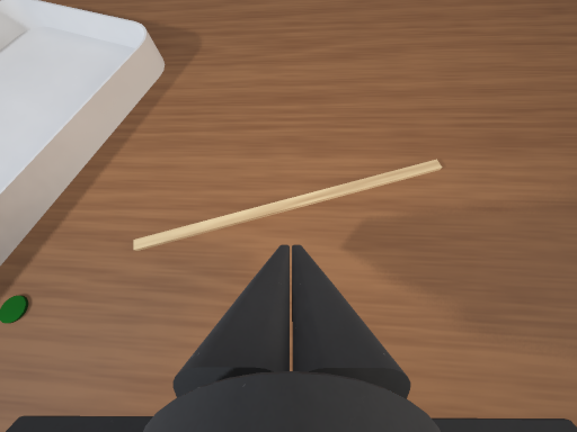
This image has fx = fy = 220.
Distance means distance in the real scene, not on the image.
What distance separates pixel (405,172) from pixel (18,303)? approximately 29.8 cm
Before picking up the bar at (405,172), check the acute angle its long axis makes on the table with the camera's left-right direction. approximately 15 degrees
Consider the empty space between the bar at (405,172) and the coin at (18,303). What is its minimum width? approximately 7.9 cm
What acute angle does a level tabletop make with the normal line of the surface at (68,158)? approximately 0 degrees
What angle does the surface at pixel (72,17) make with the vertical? approximately 0 degrees
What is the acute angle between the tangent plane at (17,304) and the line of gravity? approximately 90 degrees
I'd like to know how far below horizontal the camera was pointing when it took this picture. approximately 69 degrees
